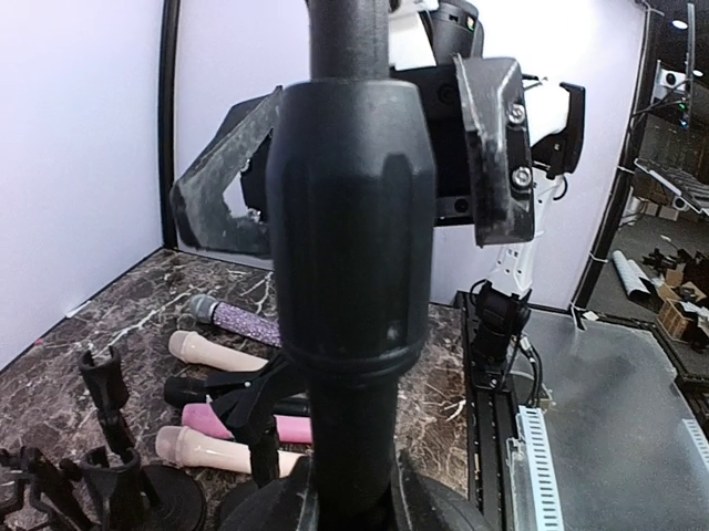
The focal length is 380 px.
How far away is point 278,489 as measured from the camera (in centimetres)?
7.3

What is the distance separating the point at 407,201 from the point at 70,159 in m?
0.74

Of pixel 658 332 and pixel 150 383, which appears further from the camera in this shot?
pixel 658 332

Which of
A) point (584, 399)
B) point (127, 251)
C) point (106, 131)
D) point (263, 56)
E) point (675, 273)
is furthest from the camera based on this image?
point (675, 273)

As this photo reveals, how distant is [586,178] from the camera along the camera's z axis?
65.7 centimetres

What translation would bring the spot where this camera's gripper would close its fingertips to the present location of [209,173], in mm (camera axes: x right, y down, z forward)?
(-40, -80, 7)

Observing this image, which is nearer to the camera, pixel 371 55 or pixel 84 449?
pixel 371 55

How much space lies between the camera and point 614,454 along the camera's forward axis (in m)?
0.42

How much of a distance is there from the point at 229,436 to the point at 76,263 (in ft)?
1.58

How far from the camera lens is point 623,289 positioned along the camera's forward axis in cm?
275.3

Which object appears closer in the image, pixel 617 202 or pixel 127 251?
pixel 617 202

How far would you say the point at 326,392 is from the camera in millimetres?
61

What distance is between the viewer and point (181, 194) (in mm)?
88

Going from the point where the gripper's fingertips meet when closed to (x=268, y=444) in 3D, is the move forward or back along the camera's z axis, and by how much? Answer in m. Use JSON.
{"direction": "forward", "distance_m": 0.164}

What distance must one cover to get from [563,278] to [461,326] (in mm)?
287

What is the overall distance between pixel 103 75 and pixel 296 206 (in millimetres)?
779

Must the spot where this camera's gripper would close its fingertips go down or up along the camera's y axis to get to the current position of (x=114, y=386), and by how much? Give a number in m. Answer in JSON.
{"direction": "down", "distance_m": 0.044}

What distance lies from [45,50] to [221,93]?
0.40 m

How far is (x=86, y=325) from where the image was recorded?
565mm

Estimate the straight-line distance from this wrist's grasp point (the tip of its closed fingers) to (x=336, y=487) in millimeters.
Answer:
25

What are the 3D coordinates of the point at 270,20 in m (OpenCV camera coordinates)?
(-0.154, -0.509, 0.661)

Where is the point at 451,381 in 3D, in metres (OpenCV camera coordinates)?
(0.168, 0.181, 0.570)

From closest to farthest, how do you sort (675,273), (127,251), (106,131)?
(106,131) < (127,251) < (675,273)

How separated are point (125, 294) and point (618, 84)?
1.06 meters

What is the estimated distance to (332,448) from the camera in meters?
0.07

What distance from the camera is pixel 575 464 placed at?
1.365 feet

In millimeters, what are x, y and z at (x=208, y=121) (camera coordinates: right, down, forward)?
(-311, -332, 786)
